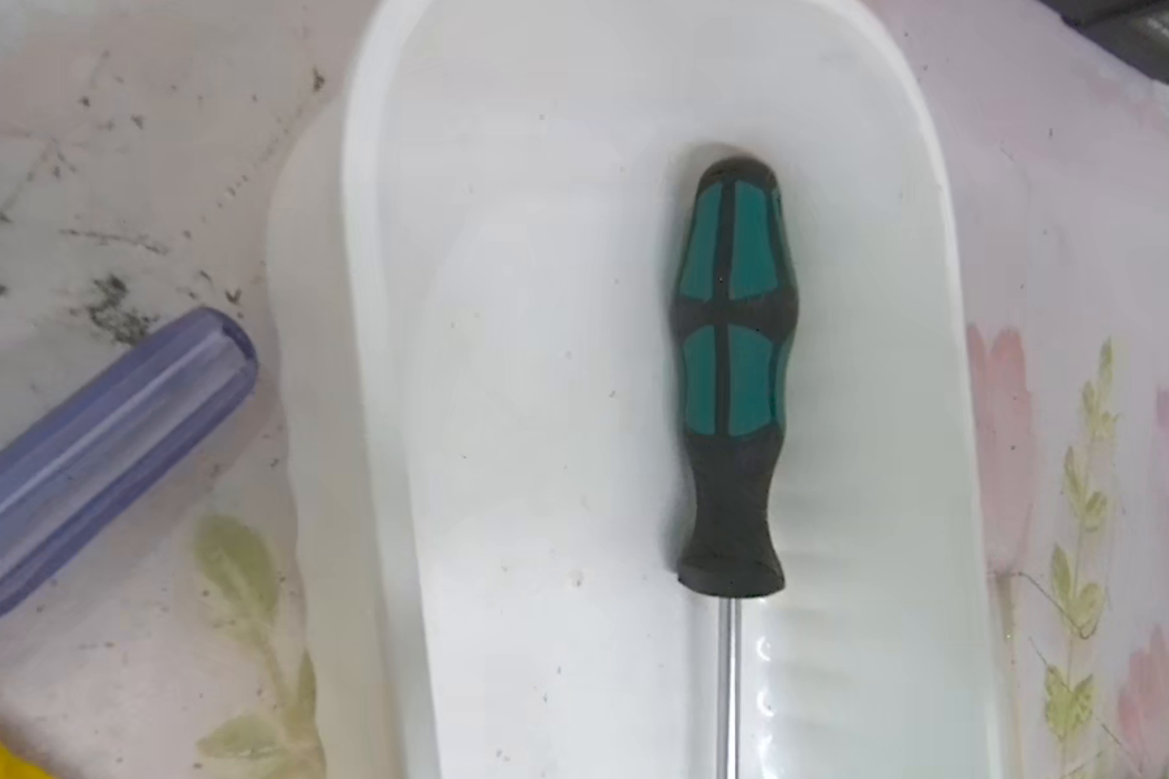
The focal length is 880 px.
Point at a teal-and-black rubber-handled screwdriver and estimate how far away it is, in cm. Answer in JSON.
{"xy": [738, 267], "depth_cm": 22.4}
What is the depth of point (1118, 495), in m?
0.45
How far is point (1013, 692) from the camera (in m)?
0.37
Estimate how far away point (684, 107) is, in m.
0.23
